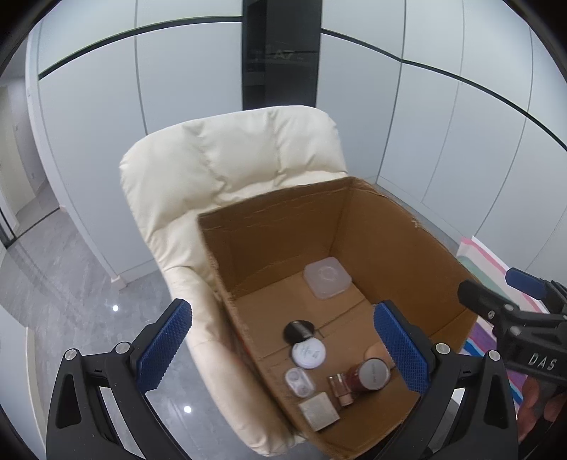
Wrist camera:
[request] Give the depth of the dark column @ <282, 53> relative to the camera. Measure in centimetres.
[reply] The dark column @ <282, 53> sits about 63.4 cm away.
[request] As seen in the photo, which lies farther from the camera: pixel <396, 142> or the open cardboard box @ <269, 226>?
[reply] It would be pixel <396, 142>.
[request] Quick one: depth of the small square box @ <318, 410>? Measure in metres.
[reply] Depth: 0.226 m.
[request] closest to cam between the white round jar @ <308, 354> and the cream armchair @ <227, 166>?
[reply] The white round jar is closer to the camera.
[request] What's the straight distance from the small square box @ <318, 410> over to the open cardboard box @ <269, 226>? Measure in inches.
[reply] Somewhere around 11.3 in.
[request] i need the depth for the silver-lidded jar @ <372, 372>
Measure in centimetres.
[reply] Close to 26.0 cm.
